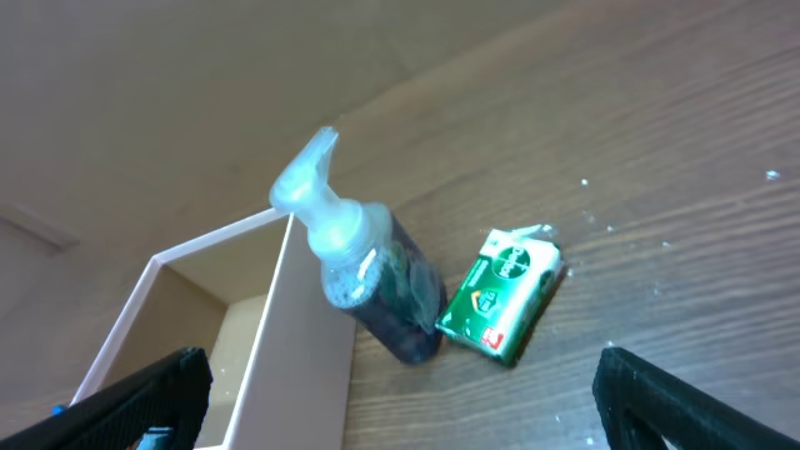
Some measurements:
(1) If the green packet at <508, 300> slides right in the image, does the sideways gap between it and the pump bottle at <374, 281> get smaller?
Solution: no
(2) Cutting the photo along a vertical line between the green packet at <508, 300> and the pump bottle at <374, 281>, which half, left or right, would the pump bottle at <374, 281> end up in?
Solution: left
